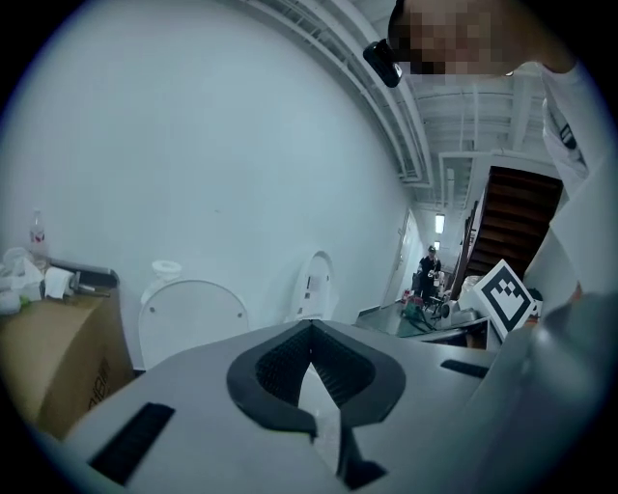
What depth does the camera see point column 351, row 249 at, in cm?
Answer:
134.1 cm.
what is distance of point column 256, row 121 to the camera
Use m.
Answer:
0.586 m.
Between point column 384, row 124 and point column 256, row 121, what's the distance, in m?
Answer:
1.372 m.
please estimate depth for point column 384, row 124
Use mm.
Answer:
1156 mm.
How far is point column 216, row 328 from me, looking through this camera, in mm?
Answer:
391 mm.
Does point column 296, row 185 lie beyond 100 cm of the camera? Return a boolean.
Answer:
False
